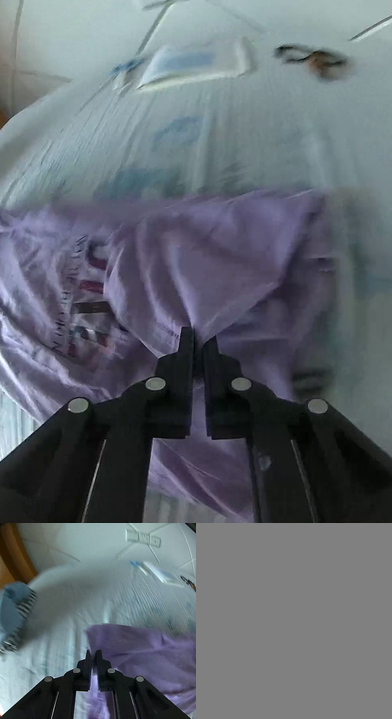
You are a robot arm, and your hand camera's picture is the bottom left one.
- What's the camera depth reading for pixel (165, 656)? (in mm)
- ~144 mm
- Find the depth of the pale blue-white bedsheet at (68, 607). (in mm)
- ~238 mm
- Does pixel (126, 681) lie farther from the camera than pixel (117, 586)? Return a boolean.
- false
